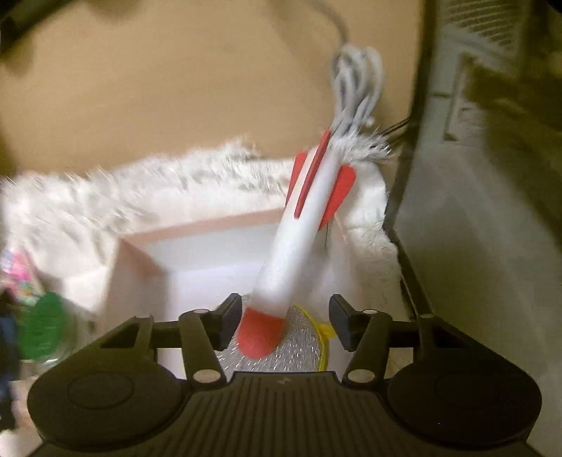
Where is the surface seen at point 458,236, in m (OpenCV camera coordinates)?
(0.132, -0.002, 0.167)

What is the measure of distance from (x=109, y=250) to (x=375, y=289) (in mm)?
287

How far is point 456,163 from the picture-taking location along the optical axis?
17.7 centimetres

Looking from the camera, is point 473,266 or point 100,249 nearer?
point 473,266

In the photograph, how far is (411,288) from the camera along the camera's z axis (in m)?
0.203

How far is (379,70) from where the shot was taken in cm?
16.0

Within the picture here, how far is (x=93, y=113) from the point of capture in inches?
7.81

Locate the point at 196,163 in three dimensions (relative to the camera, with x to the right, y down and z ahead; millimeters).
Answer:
(-92, -77, 249)

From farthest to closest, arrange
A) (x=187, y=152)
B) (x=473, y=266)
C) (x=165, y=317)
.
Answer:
1. (x=187, y=152)
2. (x=165, y=317)
3. (x=473, y=266)

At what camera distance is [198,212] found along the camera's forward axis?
25.5 centimetres

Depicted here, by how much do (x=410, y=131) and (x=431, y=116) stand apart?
0.072 feet

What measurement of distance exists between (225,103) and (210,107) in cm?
1.5

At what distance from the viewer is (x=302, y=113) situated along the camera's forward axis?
9.29 inches

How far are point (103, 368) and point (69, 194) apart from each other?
0.872 feet

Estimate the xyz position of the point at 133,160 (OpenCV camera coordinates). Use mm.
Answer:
(-172, -88, 248)

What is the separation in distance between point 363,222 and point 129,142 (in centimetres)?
26.5

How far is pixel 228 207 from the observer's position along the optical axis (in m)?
0.257

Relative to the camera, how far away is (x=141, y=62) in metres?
0.176

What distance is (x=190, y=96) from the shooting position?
0.212 m

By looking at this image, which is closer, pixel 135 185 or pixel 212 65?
pixel 212 65

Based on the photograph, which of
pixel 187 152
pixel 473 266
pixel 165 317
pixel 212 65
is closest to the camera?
pixel 473 266

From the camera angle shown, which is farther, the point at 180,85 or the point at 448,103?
the point at 180,85

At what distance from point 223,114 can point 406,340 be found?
241 millimetres
